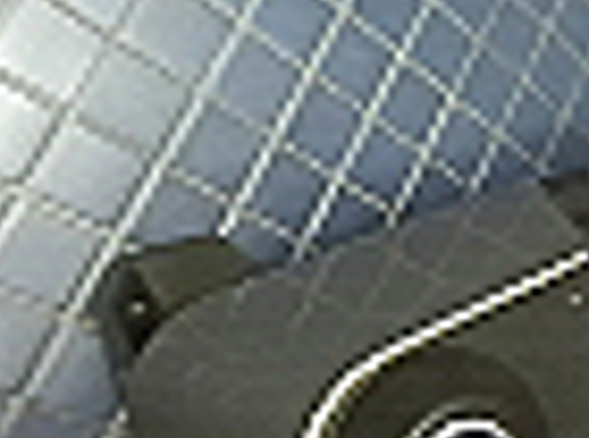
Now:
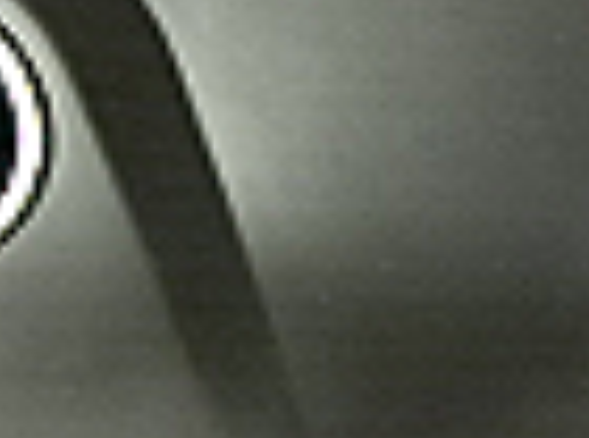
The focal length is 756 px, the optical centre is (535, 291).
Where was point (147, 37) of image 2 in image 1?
[555, 424]
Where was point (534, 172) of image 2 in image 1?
out of view
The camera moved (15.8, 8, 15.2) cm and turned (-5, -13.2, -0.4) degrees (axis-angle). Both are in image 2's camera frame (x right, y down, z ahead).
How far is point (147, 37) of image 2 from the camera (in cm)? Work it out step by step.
In image 1: (555, 424)
Lens distortion: small
With the camera's turn undone = (555, 424) rotated by (5, 13.2, 0.4) degrees = (732, 361)
Parallax in x = 732 - 147 = 585 px
Pixels from centre = 732 - 535 = 197 px
Depth = (focal length * move right - pixels from centre * move ahead) / parallax = (756 * 15.8 - 197 * 15.2) / 585 = (11944.8 - 2994.4) / 585 = 8950.4 / 585 = 15.3 cm
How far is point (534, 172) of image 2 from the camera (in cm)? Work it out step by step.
In image 1: out of view, so can't triangulate
Depth by eye: about 18.1 cm
